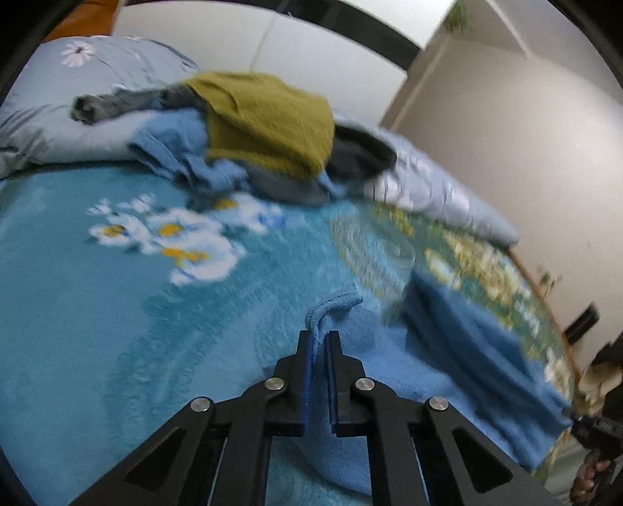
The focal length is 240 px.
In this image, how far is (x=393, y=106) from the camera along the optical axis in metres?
2.528

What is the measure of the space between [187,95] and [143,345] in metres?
0.366

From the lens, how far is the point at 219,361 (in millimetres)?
143

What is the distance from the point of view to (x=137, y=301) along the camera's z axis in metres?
0.144

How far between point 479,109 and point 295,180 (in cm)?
253.7

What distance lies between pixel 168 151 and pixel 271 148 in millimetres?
140

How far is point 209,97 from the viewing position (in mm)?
259

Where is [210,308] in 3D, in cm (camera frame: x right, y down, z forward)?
(-7.8, 2.6, 16.8)

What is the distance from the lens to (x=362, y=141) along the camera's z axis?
34.0 centimetres

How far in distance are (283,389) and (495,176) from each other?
7.699 feet

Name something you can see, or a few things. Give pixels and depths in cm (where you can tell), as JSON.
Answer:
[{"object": "blue garment", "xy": [448, 350], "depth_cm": 18.9}, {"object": "pale floral pillow", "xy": [58, 128]}, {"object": "teal floral bedspread", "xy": [97, 311]}]

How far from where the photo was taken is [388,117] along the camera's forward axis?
2.649 metres

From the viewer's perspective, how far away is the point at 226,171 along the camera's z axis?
0.235 metres

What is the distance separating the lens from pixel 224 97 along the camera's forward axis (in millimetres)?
263

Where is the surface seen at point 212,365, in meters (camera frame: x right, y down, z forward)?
(-0.067, 0.060, 0.140)

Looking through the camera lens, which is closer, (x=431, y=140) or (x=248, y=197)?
(x=248, y=197)

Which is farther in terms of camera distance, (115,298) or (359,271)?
(359,271)

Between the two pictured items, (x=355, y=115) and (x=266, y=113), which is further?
(x=355, y=115)
